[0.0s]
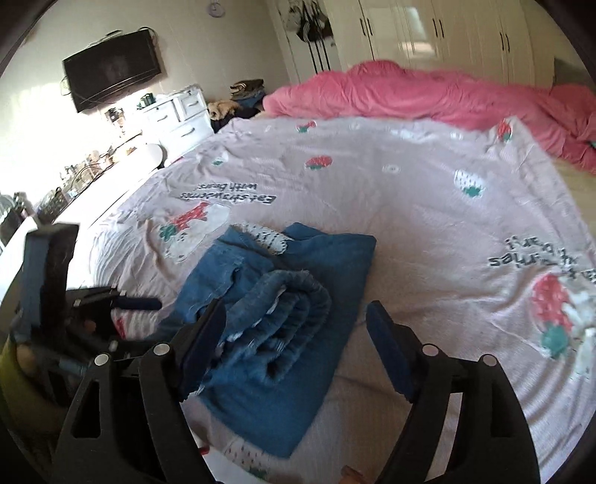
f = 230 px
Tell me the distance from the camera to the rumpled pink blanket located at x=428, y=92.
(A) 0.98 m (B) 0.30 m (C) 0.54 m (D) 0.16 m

(C)

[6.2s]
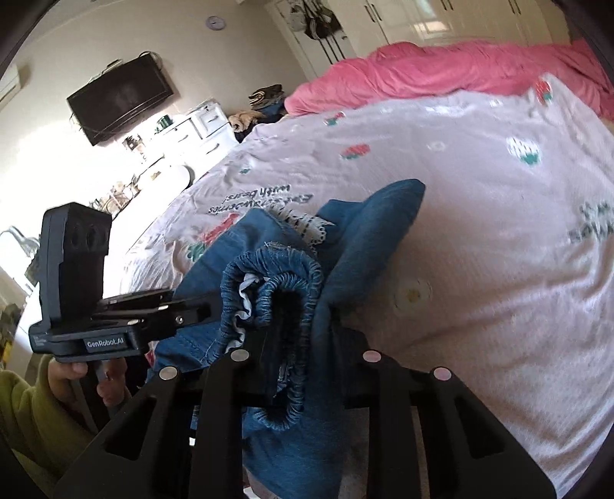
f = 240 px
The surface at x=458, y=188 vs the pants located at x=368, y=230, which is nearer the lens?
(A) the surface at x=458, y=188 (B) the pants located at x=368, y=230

(B)

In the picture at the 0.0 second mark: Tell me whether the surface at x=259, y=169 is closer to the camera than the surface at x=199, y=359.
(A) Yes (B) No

(B)

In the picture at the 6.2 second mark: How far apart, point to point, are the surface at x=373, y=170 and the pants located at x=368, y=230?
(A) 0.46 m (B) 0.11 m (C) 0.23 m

(C)

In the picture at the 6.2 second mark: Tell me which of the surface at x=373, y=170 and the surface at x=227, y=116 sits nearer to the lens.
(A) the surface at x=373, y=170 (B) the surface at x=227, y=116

(A)

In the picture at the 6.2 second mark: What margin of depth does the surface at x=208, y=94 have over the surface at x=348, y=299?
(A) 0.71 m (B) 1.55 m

(B)

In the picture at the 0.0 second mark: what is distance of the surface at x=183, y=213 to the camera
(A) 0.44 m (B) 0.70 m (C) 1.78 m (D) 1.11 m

(A)

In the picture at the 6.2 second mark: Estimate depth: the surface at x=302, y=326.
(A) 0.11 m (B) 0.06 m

(A)

